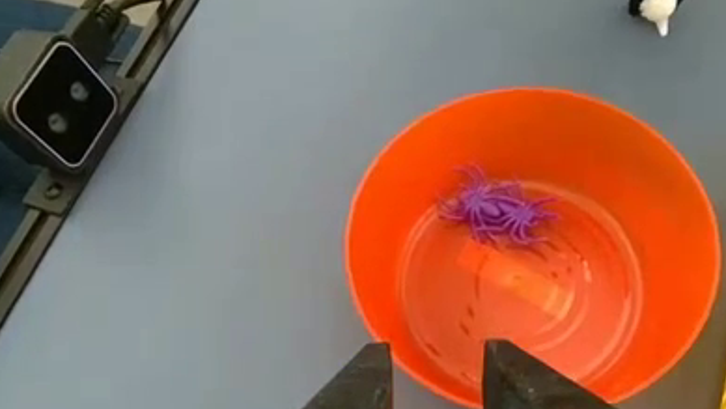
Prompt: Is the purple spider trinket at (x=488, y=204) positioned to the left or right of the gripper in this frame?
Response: right

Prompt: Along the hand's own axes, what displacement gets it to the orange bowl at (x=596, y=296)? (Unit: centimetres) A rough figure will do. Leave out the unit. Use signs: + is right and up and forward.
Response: (7, -3, 11)

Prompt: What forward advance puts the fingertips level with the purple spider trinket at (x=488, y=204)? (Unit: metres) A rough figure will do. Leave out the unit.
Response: 0.14

